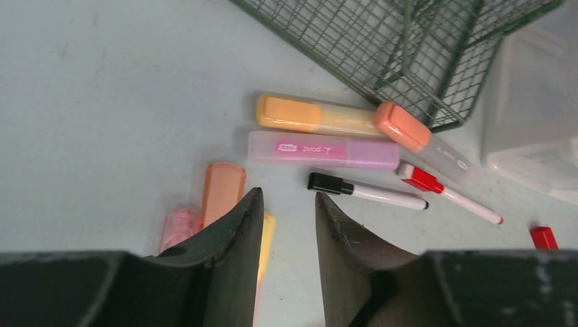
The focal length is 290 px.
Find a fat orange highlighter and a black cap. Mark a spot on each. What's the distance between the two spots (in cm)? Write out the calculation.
Fat orange highlighter: at (398, 124), depth: about 21.5 cm
Black cap: at (324, 183), depth: about 21.5 cm
Difference across the image: about 7.0 cm
Depth difference = 21.5 - 21.5 = 0.0 cm
Total distance = sqrt(difference across the image^2 + depth difference^2) = sqrt(7.0^2 + 0.0^2) = 7.0 cm
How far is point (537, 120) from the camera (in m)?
0.23
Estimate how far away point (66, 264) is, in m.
0.03
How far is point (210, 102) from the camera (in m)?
0.21
